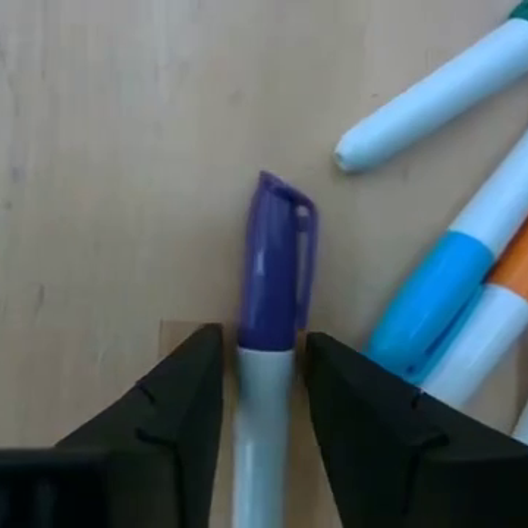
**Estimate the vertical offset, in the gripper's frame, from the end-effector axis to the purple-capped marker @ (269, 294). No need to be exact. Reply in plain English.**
Jog 2 cm up.

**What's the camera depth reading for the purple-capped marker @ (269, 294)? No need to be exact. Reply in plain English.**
Roughly 10 cm.

